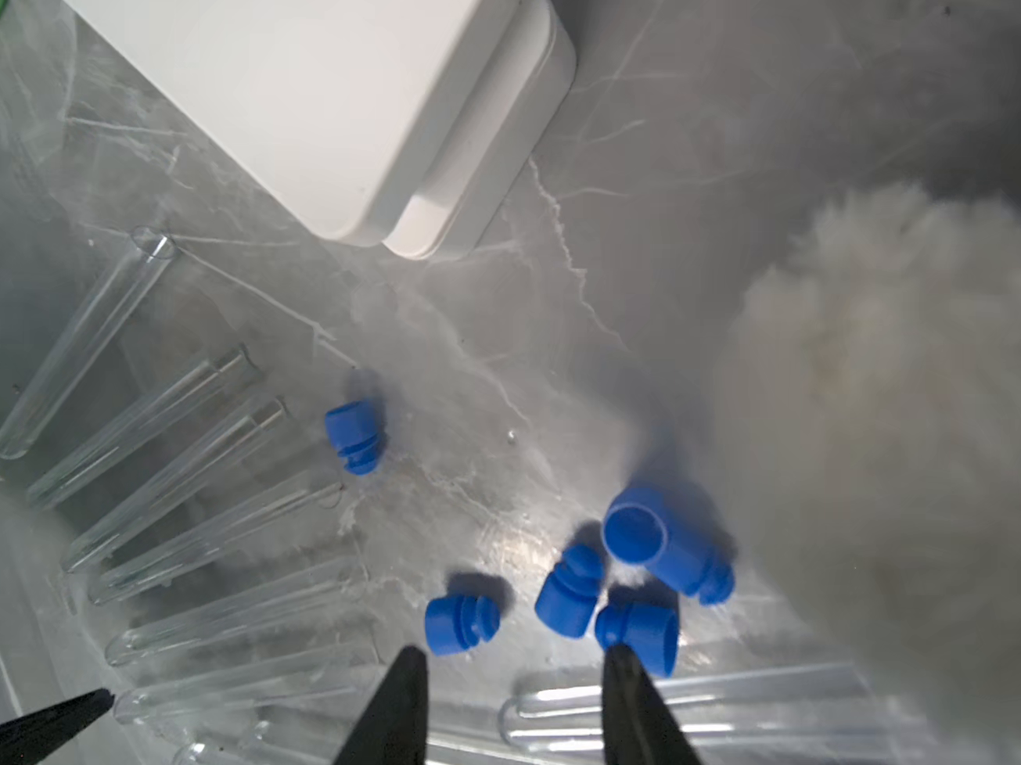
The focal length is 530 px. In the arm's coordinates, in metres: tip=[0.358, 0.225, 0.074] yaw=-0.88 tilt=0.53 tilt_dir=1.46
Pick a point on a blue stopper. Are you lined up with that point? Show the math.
Blue stopper: at (571, 588)
Where the gripper would land: (579, 552)
Gap right in the image ≈ -0.001 m
Gap up in the image ≈ -0.007 m
Image right, in the arm's axes = (cos(yaw), sin(yaw)) = (cos(-0.88), sin(-0.88)) = (0.637, -0.771)
Image up, in the arm's axes = (-sin(yaw), cos(yaw)) = (0.771, 0.637)
Move = gap right · image right + gap up · image up = -0.001 · (0.637, -0.771) + (-0.007) · (0.771, 0.637) = (-0.006, -0.004) m
Goal = tip + move = (0.358, 0.225) + (-0.006, -0.004) = (0.352, 0.221) m
Distance to move = √((-0.006)² + (-0.004)²) = 0.007 m
Lined up (within 0.02 m)? 0.007 < 0.02, so yes
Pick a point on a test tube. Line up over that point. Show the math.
Test tube: at (149, 253)
Where the gripper would land: (579, 552)
Gap right in the image ≈ -0.176 m
Gap up in the image ≈ 0.085 m
Image right, in the arm's axes = (cos(yaw), sin(yaw)) = (cos(-0.88), sin(-0.88)) = (0.637, -0.771)
Image up, in the arm's axes = (-sin(yaw), cos(yaw)) = (0.771, 0.637)
Move = gap right · image right + gap up · image up = -0.176 · (0.637, -0.771) + 0.085 · (0.771, 0.637) = (-0.047, 0.190) m
Goal = tip + move = (0.358, 0.225) + (-0.047, 0.190) = (0.311, 0.415) m
Distance to move = √((-0.047)² + 0.190²) = 0.196 m
Already lined up (within 0.02 m)? 0.196 ≥ 0.02, so no
